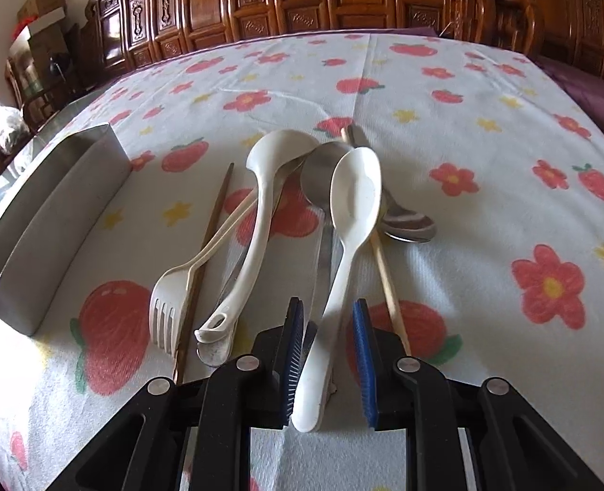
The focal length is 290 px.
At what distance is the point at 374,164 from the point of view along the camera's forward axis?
158mm

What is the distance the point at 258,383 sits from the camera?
0.075 metres

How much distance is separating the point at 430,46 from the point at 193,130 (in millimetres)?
402

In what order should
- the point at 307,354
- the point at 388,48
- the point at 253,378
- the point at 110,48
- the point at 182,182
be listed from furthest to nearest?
the point at 110,48 → the point at 388,48 → the point at 182,182 → the point at 307,354 → the point at 253,378

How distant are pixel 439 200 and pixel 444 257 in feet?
0.142

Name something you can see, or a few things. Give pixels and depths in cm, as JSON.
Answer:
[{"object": "white fork", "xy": [167, 310], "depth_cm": 13.3}, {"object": "flowered worktop", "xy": [496, 144], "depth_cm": 19.6}, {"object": "white ladle", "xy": [262, 210], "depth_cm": 16.8}, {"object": "white spoon", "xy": [353, 220], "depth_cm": 15.8}]

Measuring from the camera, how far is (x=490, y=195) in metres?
0.164

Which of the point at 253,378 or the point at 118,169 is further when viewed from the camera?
the point at 118,169

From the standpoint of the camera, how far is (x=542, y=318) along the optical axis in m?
0.110

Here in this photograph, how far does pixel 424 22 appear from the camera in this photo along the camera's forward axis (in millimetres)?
801

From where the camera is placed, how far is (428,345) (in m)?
0.119

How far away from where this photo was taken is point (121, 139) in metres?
0.320

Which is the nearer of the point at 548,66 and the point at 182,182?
the point at 182,182

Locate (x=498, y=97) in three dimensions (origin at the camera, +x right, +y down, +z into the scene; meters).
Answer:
(0.220, -0.169, 0.247)

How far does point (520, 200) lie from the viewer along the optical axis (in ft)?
0.515

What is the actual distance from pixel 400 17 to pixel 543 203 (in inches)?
42.89

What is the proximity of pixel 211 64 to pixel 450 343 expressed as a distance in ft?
1.843

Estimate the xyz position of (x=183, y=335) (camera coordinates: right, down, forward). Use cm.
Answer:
(-6.3, 4.7, 14.0)
